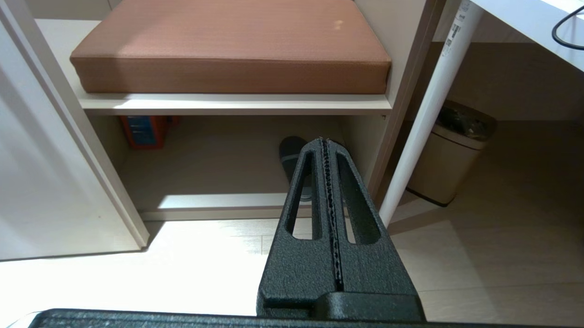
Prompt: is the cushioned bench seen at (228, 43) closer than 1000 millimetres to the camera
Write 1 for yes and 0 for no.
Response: 1

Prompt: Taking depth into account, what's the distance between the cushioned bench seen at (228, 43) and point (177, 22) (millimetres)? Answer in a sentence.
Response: Between the cushioned bench seen at (228, 43) and point (177, 22), the distance is 167 millimetres.

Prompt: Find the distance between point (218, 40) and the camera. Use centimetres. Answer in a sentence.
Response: The distance between the lens and point (218, 40) is 67.9 centimetres.

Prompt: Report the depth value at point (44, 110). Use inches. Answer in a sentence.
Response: The distance between the lens and point (44, 110) is 20.7 inches.

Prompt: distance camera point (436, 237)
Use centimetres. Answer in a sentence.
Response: Point (436, 237) lies at roughly 92.7 centimetres from the camera.

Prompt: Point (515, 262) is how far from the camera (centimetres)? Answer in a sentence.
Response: Point (515, 262) appears at a camera distance of 87.5 centimetres.

